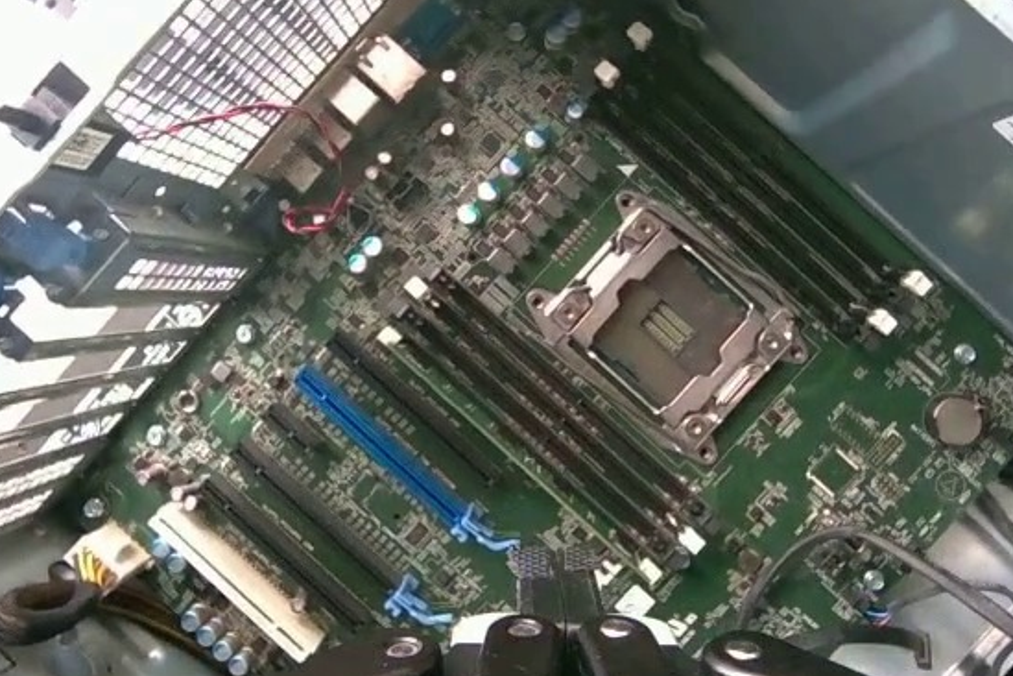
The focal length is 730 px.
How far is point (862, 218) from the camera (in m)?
0.30
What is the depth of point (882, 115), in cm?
23.7
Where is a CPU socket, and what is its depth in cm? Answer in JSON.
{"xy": [665, 320], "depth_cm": 30.3}
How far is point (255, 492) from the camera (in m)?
0.31
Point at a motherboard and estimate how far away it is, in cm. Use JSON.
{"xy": [591, 320], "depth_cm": 29.6}
